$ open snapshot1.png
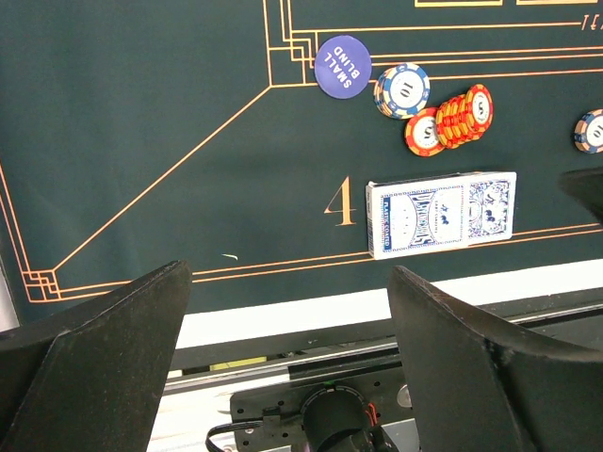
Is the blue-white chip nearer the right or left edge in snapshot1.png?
right

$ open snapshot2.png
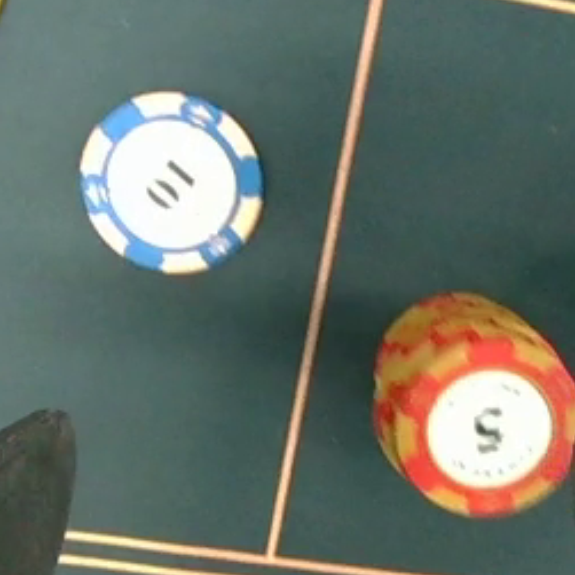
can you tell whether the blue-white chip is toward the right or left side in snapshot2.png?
left

